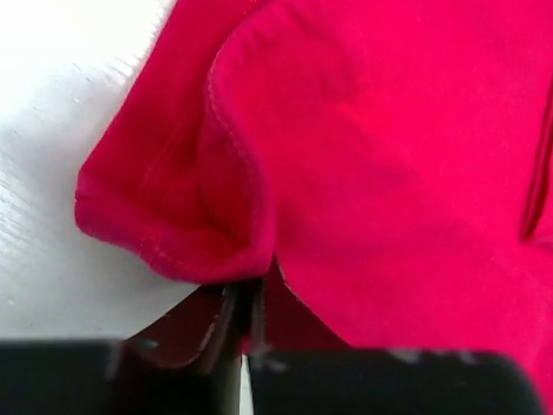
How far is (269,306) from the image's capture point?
0.094m

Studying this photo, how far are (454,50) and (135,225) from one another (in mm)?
126

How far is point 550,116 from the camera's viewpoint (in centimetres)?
18.8

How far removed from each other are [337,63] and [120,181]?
0.076 m

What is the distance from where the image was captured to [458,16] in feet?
0.533

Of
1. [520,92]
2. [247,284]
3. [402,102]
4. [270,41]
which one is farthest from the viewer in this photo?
[520,92]

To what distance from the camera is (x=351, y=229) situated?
15.9 cm

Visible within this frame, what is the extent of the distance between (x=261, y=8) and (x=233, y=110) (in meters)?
0.030

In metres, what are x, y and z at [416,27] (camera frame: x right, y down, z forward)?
(0.048, -0.061, 0.157)

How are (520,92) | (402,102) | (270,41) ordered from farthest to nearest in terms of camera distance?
(520,92)
(402,102)
(270,41)

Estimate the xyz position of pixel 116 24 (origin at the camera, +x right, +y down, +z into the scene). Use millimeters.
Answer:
(-42, -49, 121)

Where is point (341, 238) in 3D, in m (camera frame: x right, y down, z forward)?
(0.022, 0.011, 0.158)

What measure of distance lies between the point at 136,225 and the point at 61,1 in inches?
2.39

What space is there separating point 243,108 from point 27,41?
2.33 inches

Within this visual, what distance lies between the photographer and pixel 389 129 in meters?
0.160

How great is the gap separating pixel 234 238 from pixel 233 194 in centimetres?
1.3

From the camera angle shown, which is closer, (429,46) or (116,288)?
(116,288)

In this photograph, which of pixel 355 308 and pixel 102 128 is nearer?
pixel 102 128

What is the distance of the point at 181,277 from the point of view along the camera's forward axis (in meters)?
0.127

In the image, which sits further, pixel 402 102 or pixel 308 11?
pixel 402 102

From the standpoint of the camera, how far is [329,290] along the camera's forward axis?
6.50 inches

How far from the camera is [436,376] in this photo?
32 millimetres

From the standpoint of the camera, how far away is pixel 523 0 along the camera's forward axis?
0.563ft
